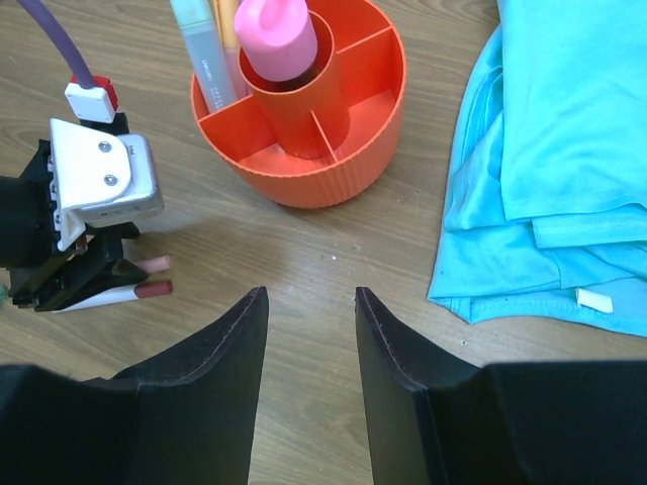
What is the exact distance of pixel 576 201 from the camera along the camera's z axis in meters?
0.29

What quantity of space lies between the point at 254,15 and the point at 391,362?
19.5 cm

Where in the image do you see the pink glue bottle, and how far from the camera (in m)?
(272, 28), 0.207 m

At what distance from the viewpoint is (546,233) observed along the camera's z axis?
0.960 ft

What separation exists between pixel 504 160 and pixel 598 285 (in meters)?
0.12

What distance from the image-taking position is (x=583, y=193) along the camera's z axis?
0.30 meters

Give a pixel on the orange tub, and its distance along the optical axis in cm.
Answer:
[334, 172], 25.6 cm

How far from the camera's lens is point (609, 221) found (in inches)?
11.18

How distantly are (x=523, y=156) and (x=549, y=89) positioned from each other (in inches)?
2.34

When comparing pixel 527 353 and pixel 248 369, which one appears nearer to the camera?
pixel 248 369

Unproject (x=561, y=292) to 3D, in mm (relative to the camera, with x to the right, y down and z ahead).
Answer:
(177, 36, 296)

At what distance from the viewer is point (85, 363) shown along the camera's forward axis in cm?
34.7

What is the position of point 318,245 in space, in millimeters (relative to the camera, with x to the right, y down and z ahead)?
(-6, 0, 338)

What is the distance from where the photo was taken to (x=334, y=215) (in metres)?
0.34

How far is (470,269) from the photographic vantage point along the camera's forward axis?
0.30 m

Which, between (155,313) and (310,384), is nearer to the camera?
(310,384)

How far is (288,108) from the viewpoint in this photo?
0.25 m

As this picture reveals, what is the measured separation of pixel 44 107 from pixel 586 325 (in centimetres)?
55.0
